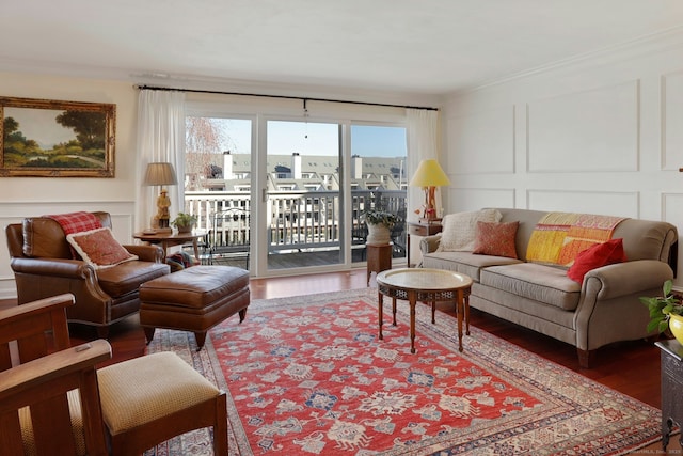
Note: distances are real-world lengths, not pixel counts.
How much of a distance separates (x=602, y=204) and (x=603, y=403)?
2.54 metres

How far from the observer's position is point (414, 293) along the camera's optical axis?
2.80 m

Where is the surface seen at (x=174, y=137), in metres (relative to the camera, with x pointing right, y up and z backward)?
(-1.85, 1.00, -4.86)

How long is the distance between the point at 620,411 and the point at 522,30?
9.30ft

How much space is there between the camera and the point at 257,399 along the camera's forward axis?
7.50ft

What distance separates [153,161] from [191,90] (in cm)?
92

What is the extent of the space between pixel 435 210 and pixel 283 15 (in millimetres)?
3037

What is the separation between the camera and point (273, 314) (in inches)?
150

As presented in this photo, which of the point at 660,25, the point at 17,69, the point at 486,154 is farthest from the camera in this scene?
the point at 486,154

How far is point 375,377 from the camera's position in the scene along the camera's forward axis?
254 cm

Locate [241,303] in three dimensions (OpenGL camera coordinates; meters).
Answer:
(-0.78, -0.60, -3.45)

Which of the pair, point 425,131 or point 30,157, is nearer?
point 30,157

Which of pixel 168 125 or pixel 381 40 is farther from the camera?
pixel 168 125

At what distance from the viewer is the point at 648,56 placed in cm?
374

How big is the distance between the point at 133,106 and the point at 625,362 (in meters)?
5.00

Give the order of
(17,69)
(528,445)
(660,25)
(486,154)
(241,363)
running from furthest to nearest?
(486,154), (17,69), (660,25), (241,363), (528,445)

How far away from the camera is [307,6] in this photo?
3021 mm

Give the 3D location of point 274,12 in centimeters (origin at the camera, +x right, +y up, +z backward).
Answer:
(-47, 153, -312)

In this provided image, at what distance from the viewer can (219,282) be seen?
315 cm

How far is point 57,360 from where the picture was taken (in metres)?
1.15

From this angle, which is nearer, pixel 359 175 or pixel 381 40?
pixel 381 40

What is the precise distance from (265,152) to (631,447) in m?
4.52

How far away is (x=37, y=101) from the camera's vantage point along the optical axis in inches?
174
